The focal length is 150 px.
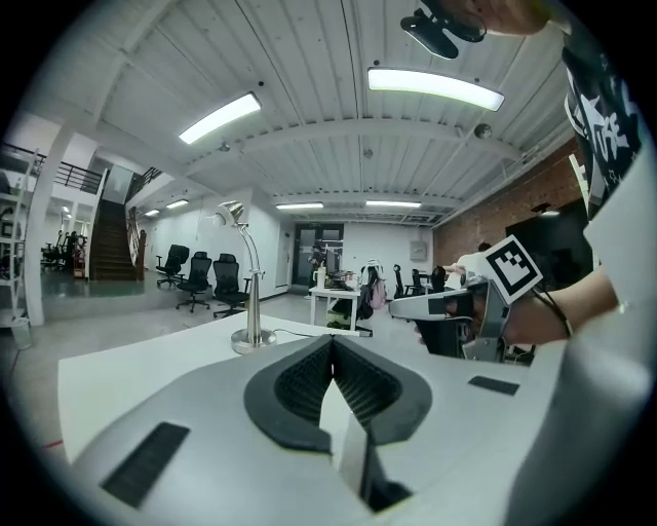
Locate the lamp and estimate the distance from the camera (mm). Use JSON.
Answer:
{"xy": [253, 338], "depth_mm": 425}

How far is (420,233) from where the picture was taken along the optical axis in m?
4.722

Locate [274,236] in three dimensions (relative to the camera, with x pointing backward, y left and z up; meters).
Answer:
(-4.420, 1.654, 0.722)

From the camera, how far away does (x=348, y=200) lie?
357.8 cm

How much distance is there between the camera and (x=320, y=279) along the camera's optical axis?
1.953 meters

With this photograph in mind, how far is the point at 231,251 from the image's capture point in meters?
3.274

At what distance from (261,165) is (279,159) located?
44.4 cm

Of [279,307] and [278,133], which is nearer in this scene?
[278,133]

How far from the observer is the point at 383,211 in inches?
165.27

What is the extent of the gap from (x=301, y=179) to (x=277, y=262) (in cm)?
259.0

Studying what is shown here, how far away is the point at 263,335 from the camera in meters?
0.477

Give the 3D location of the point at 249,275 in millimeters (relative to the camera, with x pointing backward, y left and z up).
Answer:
(-3392, 1887, -348)

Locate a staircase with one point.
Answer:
[112,246]

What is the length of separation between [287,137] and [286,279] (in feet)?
14.331

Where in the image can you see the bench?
(122, 365)

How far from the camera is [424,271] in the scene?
15.184 ft

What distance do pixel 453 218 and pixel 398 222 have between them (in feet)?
5.380

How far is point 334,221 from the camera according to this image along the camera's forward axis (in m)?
5.147

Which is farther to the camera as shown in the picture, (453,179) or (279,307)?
(279,307)

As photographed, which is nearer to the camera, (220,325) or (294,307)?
(220,325)
